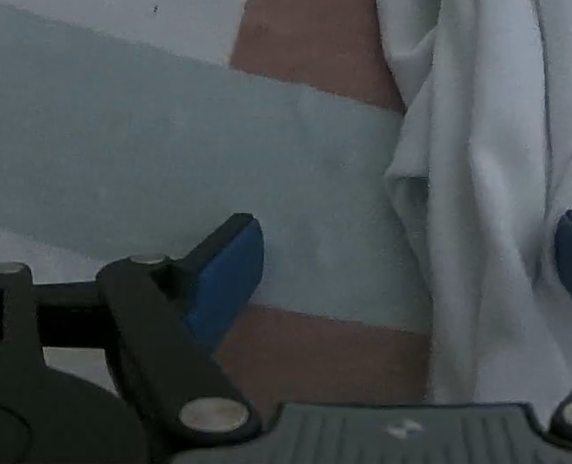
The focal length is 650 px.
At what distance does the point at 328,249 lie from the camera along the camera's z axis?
0.197 meters

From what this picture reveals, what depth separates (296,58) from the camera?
8.23 inches

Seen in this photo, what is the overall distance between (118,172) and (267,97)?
0.052 m

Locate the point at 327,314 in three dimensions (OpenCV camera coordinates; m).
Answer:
(0.011, 0.024, 0.193)

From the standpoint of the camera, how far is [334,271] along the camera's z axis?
0.643ft

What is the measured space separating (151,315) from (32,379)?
0.021 m

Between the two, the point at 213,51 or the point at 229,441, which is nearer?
the point at 229,441

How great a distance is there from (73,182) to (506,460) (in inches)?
6.14

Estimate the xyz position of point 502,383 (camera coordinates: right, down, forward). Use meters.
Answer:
(0.059, 0.044, 0.176)

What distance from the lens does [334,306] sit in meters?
0.194

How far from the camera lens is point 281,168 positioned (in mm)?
200

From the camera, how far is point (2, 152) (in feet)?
0.606

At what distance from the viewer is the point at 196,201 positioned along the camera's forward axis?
0.632 ft

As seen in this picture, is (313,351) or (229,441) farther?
(313,351)

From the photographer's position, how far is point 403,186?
202 mm

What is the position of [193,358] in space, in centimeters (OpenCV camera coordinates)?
(-1.2, 1.6, 8.1)

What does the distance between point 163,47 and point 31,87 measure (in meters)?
0.045

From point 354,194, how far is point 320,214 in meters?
0.013

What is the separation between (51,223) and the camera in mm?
184

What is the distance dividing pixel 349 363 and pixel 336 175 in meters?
0.057
